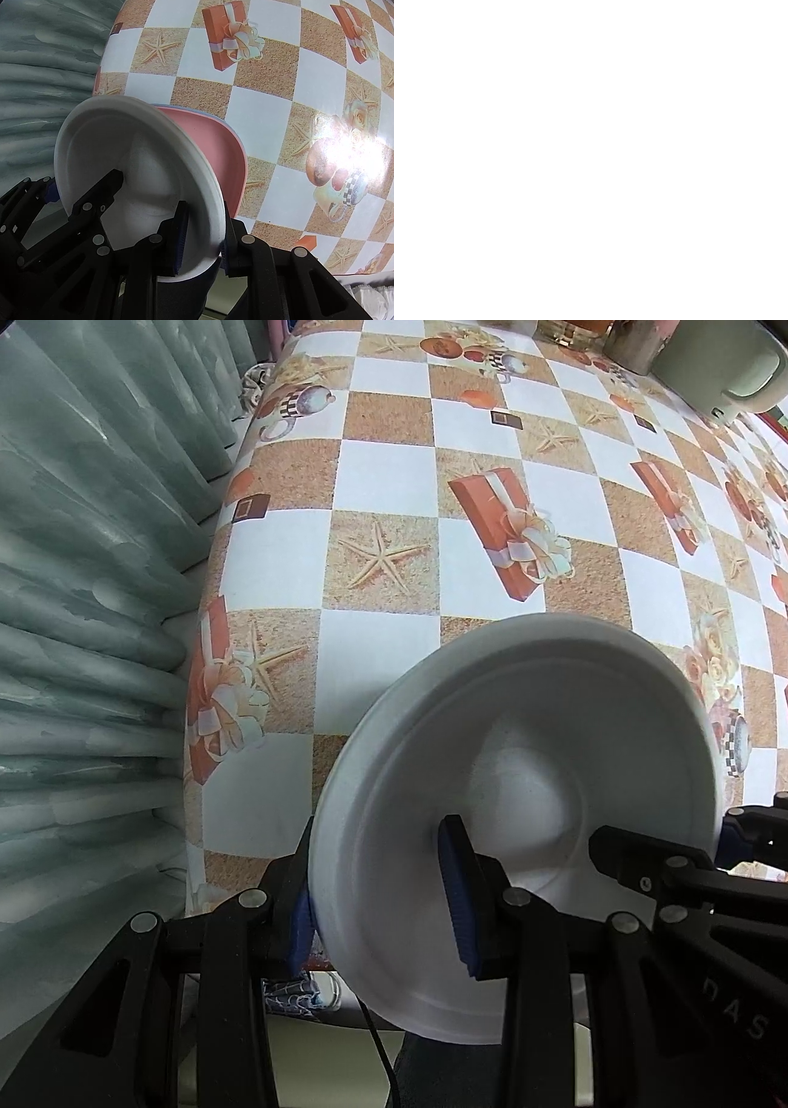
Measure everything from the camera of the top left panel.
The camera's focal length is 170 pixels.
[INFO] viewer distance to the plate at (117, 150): 13.1 cm
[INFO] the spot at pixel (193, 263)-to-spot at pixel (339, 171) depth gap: 6.5 cm
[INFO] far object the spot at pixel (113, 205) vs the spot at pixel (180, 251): the spot at pixel (113, 205)
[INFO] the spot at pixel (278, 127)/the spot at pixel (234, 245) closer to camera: the spot at pixel (234, 245)
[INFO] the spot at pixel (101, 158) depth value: 12.8 cm
